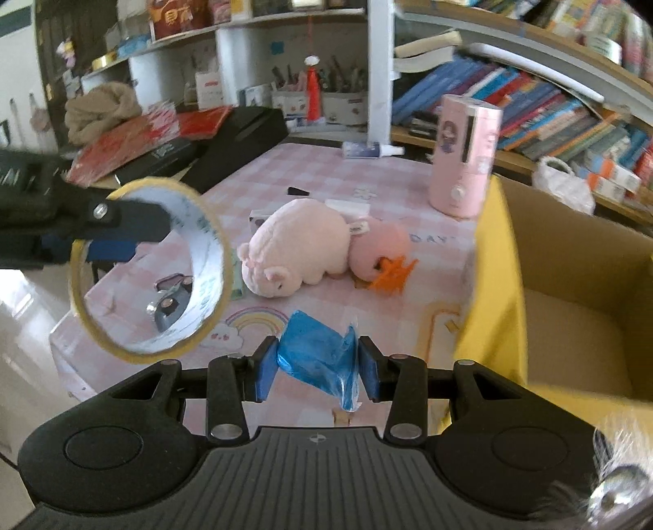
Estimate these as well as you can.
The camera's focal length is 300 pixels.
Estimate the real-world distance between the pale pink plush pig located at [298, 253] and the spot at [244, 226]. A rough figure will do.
15 cm
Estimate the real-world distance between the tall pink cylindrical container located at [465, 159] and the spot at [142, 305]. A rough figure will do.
41 cm
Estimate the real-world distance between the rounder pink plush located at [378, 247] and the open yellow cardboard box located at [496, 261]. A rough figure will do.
11 cm
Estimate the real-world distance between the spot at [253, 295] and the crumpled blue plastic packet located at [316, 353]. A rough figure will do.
18 cm
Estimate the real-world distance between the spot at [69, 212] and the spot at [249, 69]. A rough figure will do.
85 cm
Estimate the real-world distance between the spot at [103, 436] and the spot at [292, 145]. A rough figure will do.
65 cm
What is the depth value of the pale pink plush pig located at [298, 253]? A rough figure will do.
26 cm
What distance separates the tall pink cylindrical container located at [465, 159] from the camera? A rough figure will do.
33 cm
